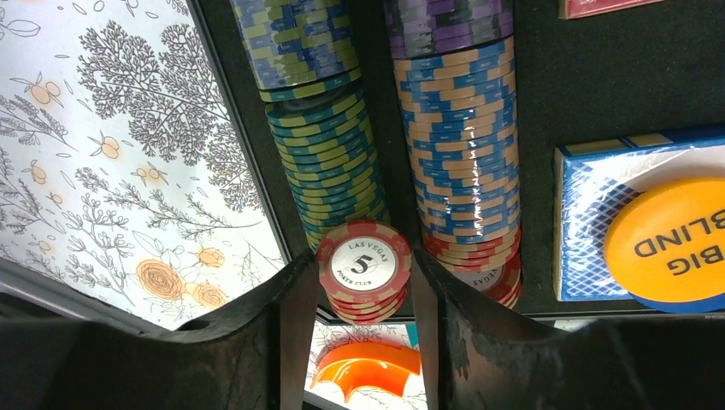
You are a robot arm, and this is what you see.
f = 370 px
estimated depth of the point at [268, 384] (m) = 0.071
estimated depth of the point at [511, 20] (m) = 0.110
real distance the point at [203, 96] to the point at [691, 194] (m) = 0.217
farther from lens, the point at [203, 96] or the point at [691, 194] = point at [203, 96]
camera depth of the point at [354, 75] (m) = 0.127
